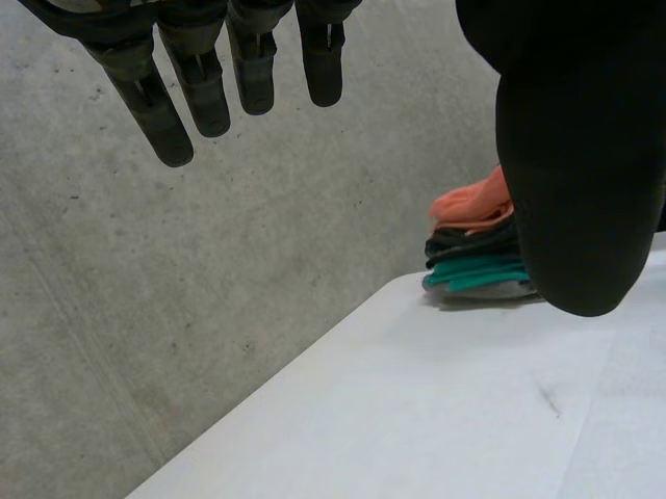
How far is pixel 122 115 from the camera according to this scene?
26.48 inches

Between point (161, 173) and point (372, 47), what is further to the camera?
point (372, 47)

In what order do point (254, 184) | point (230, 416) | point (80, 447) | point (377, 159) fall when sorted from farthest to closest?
point (377, 159)
point (254, 184)
point (230, 416)
point (80, 447)

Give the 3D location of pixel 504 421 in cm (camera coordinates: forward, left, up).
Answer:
(39.9, -16.7, -16.6)

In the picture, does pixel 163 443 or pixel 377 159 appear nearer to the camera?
pixel 163 443

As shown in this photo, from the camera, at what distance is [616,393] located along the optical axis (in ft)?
1.215

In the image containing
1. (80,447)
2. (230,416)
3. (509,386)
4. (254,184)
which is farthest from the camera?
(254,184)

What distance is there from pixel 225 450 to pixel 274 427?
3.11 inches

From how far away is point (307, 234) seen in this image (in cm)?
88.4

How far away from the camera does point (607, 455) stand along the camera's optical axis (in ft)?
1.043

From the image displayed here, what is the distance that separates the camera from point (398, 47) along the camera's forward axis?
3.978 ft

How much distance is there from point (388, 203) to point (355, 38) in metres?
0.453

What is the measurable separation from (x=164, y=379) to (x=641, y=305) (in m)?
0.671

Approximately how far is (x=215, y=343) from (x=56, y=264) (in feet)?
0.897

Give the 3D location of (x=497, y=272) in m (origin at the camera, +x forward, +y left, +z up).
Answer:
(0.601, -0.242, -0.029)

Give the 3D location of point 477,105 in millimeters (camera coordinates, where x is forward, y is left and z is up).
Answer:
(1478, -520, 537)

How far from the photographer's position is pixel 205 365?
0.697 metres

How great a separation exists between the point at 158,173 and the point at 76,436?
0.419 m

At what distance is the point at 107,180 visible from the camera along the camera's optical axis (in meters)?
0.643

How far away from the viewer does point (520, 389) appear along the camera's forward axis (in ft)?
1.415

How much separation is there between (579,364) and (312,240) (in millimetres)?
574

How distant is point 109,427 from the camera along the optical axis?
59.1cm
